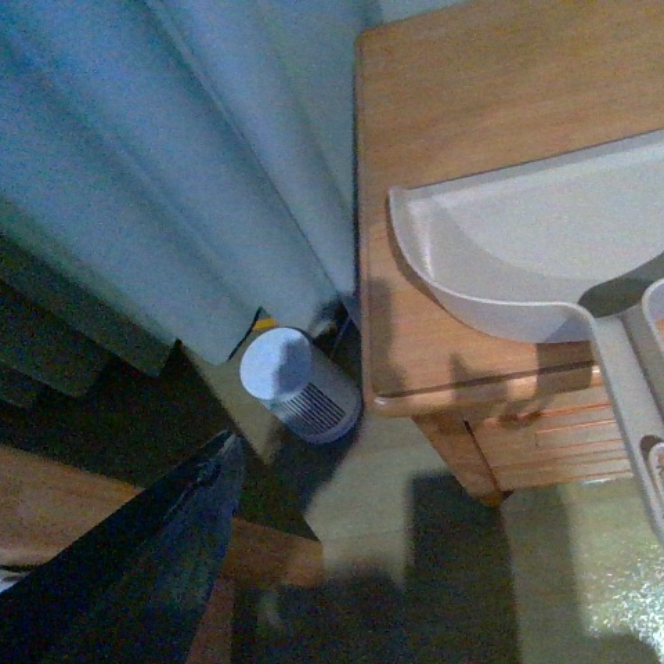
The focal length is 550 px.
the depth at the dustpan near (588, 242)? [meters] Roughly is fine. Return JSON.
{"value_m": 0.37}
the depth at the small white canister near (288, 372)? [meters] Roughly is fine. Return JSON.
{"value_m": 0.76}
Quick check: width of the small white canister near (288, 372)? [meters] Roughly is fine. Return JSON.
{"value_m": 0.11}
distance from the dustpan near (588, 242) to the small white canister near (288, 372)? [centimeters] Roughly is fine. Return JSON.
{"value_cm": 50}
